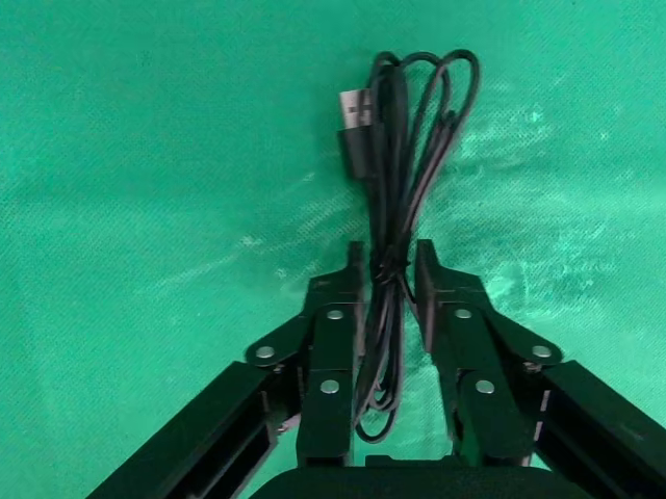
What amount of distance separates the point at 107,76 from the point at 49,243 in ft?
0.212

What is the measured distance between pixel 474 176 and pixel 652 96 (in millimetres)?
74

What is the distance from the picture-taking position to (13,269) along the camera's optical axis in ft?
0.575

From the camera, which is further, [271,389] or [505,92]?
[505,92]

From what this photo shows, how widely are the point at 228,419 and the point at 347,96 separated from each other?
11.6 cm

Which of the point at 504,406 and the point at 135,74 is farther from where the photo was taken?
the point at 135,74

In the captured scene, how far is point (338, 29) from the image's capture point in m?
0.159

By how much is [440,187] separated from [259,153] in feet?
0.223

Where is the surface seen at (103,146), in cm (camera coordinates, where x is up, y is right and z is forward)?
(3.7, -8.1, 16.6)

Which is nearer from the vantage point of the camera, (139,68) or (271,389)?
(271,389)

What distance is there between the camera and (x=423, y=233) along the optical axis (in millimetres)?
172

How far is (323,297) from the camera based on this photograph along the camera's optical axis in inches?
4.72

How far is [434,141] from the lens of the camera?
0.510 feet

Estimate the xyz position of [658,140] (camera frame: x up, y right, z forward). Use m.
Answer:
(0.042, 0.125, 0.166)

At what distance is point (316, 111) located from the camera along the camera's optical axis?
0.165 metres

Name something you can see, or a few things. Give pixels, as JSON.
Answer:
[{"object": "thin cable", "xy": [401, 167]}]

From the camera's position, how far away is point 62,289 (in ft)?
0.580

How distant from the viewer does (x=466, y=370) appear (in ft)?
0.292
